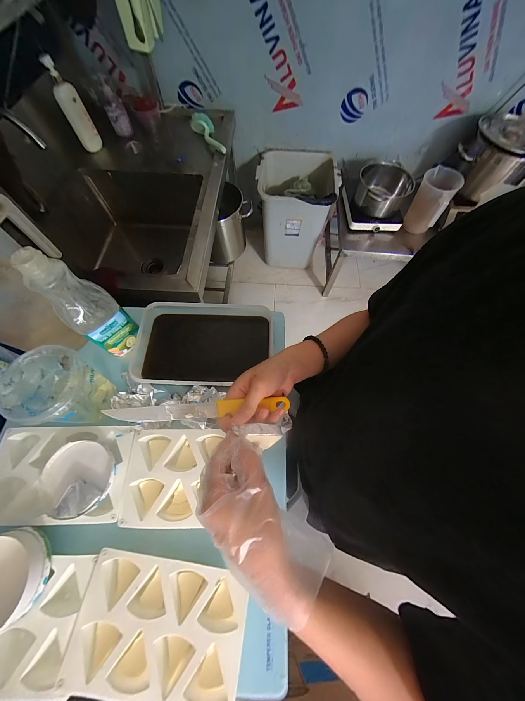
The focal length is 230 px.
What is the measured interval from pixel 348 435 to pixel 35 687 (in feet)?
1.863

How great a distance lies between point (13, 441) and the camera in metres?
0.410

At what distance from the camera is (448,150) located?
4.601ft

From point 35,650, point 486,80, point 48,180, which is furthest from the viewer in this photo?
point 486,80

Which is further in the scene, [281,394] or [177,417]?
[281,394]

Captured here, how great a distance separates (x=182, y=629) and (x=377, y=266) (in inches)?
73.92

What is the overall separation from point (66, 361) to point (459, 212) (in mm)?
1773

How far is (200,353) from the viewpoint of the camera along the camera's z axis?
50.7cm

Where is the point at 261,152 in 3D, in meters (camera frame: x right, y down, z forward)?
(-0.008, -1.098, 1.277)

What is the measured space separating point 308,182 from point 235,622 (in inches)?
65.95

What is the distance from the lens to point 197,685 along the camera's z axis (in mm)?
303

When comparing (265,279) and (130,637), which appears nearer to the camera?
(130,637)

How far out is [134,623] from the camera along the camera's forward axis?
0.313 meters

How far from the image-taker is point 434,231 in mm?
1263

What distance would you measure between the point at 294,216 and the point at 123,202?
0.810m

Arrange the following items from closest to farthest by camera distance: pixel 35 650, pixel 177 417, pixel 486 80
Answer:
pixel 177 417 < pixel 35 650 < pixel 486 80

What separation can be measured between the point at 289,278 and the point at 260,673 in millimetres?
1576

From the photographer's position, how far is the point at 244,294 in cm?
146.7

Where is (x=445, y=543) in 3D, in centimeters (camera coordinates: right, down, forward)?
(26.0, 27.4, 32.7)

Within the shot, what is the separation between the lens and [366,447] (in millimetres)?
472

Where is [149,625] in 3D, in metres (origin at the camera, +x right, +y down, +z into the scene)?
(-0.153, 0.372, 0.312)

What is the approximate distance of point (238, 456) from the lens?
0.741 feet

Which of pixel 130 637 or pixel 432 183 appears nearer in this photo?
pixel 130 637
